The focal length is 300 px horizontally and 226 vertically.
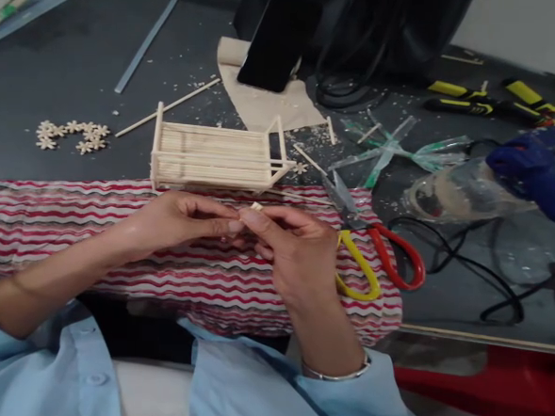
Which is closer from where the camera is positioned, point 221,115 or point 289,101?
point 221,115

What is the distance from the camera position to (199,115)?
386mm

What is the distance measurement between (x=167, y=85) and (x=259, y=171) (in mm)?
217

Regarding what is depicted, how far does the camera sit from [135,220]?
233 mm

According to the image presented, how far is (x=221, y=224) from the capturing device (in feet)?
0.887

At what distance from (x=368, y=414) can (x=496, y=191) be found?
0.990 feet

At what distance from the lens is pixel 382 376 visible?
0.309 m

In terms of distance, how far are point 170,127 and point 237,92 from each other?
15.3cm

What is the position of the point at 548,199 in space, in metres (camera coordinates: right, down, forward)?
(0.229, -0.010, 0.344)

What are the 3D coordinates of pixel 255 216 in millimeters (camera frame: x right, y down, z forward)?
(-23, 10, 276)

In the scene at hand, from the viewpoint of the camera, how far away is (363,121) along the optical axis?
0.487 meters

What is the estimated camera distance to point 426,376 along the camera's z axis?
0.844 meters

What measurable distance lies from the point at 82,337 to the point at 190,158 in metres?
0.251

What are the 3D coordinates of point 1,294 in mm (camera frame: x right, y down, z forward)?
(-227, 96, 195)

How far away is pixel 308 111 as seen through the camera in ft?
1.484

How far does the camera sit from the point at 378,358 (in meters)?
0.331

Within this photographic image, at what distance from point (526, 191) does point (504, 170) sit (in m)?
0.039

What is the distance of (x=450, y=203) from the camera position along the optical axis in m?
0.400

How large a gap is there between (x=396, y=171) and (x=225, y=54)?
325mm
